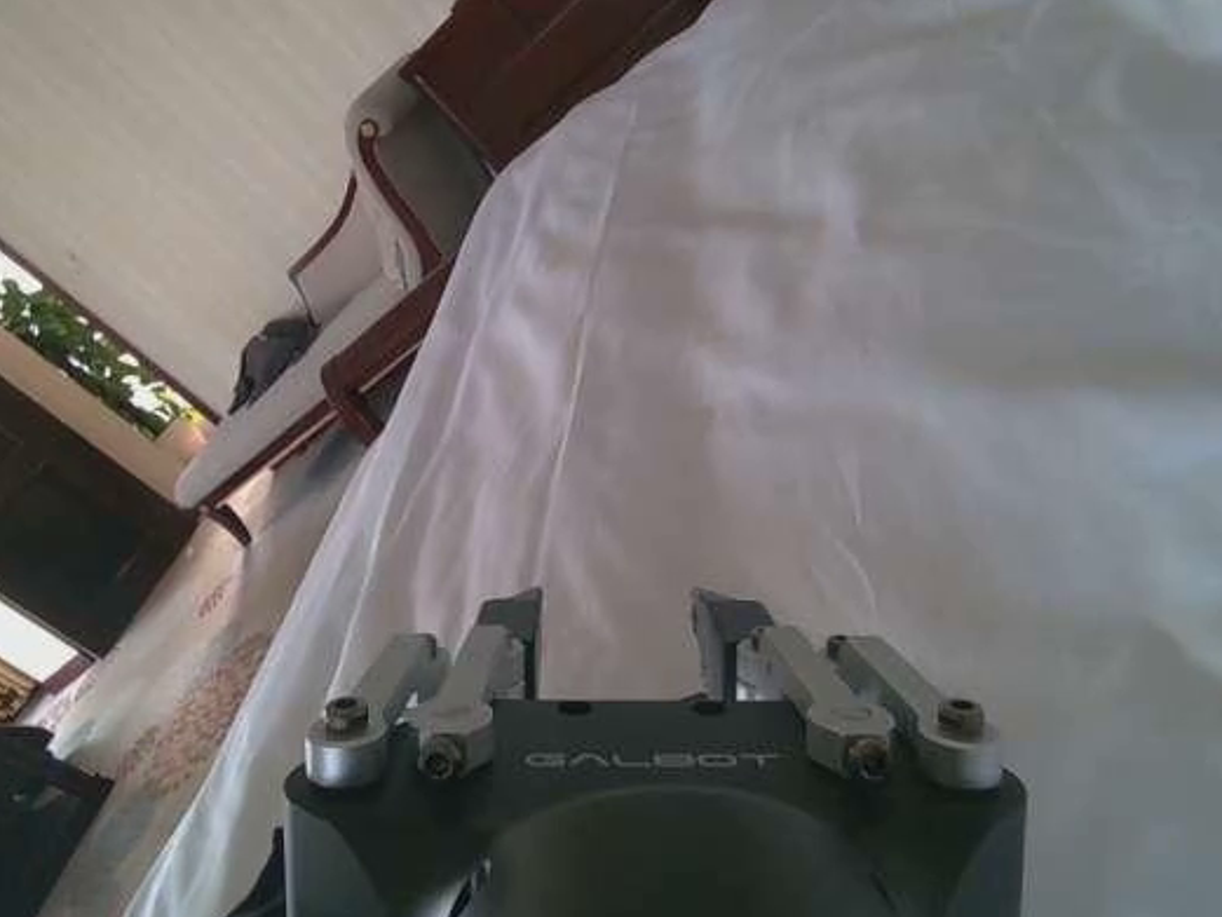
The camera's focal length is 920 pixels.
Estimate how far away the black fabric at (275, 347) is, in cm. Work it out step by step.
Physical span ≈ 41.9 cm
Edges: (236, 387), (305, 318)
Span in pixels = √((305 - 236)² + (387 - 318)²) = 98 px
Depth = focal length × physical span / span in pixels = 920 × 41.9 / 98 = 393.3 cm
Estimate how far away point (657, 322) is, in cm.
61.9
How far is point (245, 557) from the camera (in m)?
3.726
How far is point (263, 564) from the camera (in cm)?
345.9
